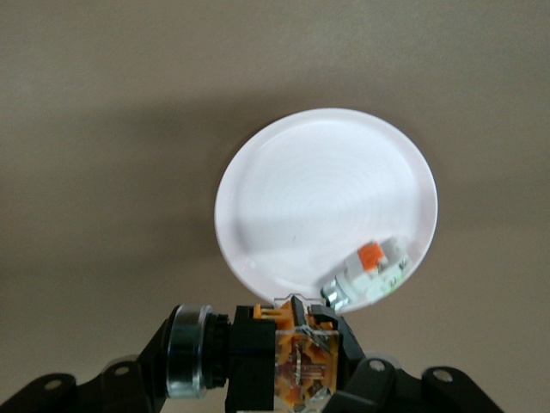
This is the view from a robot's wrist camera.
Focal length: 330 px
> What's the distance from my viewpoint to the plate near (318,198), in centimeters?
28.8cm
> Please compute the straight-line distance between the plate near (318,198) and the orange switch near (287,361). [centimeters]
17.8cm
> So how far is the spot at pixel (400,192) from the spot at pixel (308,121), in centimeters?
9.9cm
